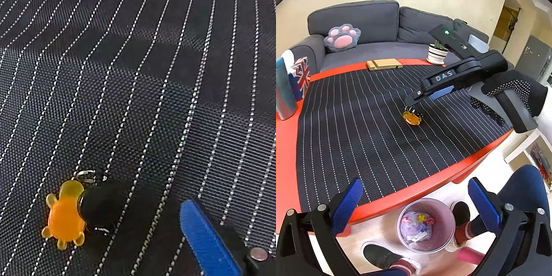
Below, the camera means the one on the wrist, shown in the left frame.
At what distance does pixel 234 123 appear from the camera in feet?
0.531

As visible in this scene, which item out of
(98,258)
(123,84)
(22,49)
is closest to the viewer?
(98,258)

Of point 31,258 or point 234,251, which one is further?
point 31,258

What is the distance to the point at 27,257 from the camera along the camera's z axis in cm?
15.0

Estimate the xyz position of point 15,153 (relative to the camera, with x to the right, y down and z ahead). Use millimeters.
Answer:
(-90, 12, 173)

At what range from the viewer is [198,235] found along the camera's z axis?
0.098 m

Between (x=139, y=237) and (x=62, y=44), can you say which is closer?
(x=139, y=237)

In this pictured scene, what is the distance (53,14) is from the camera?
0.210 meters

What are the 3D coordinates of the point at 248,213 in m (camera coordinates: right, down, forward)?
(0.072, 0.047, 0.147)

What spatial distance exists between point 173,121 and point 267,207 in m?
0.084

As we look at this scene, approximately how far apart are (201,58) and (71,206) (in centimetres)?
13.6

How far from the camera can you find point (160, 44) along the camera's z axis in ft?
0.612

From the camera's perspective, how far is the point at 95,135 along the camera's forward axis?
16.9 cm

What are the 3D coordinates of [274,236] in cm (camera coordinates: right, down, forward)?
(9.2, 6.2, 14.0)

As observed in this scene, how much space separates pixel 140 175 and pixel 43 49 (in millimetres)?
128

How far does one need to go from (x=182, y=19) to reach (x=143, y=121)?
0.098 meters

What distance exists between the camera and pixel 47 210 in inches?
6.23

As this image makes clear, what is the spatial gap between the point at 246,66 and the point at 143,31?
8.5cm

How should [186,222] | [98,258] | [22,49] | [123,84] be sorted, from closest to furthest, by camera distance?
[186,222]
[98,258]
[123,84]
[22,49]

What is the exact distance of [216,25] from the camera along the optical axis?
7.44 inches

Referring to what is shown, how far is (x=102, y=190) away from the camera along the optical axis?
0.156m

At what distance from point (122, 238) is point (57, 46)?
0.154 metres

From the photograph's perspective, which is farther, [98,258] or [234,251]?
[98,258]
